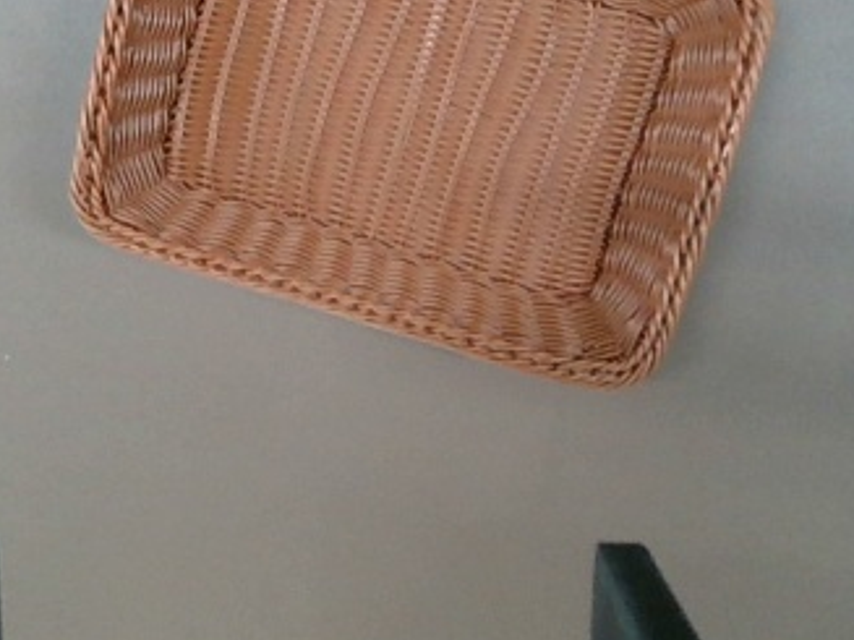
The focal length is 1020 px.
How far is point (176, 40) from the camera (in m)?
0.597
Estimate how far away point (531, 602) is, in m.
0.650
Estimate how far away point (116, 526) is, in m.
0.656
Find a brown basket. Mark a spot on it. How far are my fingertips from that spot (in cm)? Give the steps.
Where the fingertips would meet: pixel (297, 597), depth ~ 16.4 cm
Brown basket: pixel (424, 100), depth ~ 60.6 cm
Forward = object depth - fingertip depth = 60.6 - 16.4 = 44.2 cm
Right of the fingertips ~ 4.8 cm
Down from the fingertips ~ -13.1 cm
Straight-line distance = sqrt(forward**2 + right**2 + down**2) = sqrt(44.2**2 + 4.8**2 + (-13.1)**2) = 46.3 cm
